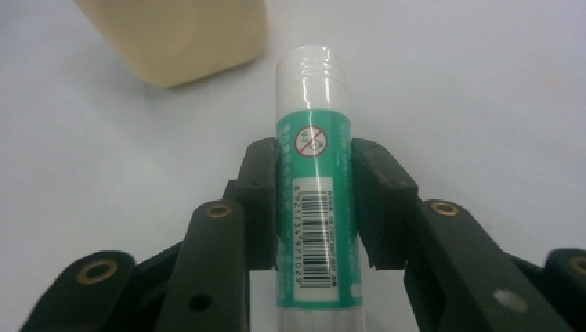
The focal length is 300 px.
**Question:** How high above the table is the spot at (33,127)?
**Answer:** ~0 centimetres

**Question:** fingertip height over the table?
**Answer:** ~3 centimetres

